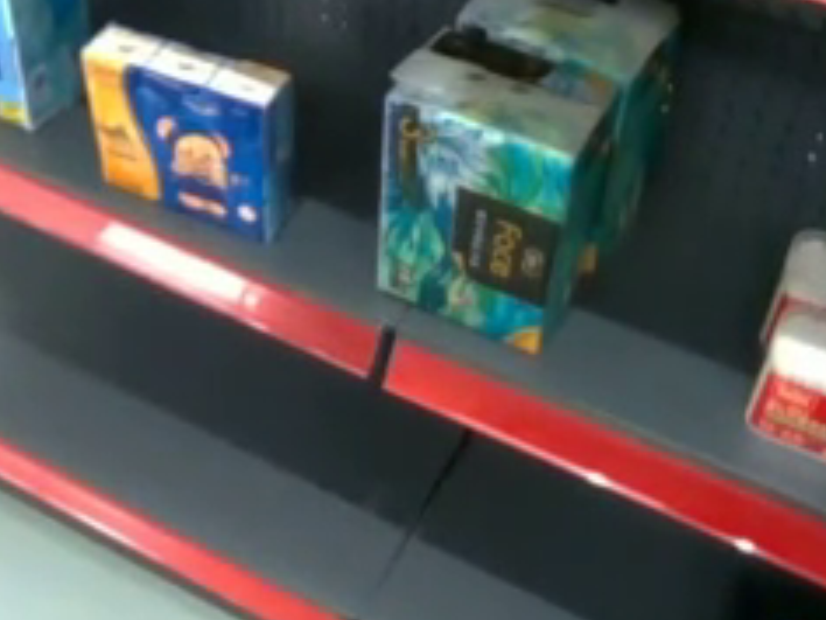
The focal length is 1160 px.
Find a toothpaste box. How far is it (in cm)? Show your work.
Location: (190, 106)
Endpoints: (92, 106), (291, 161)
Size in the image = √((291 − 92)² + (161 − 106)²) = 206 px
Physical size ≈ 15.7 cm
Distance from the camera = focal length × physical size ÷ size in the image = 1160 × 15.7 ÷ 206 = 88.4 cm
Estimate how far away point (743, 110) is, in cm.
85.9
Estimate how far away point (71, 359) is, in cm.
123.2
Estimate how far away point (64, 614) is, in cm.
114.0
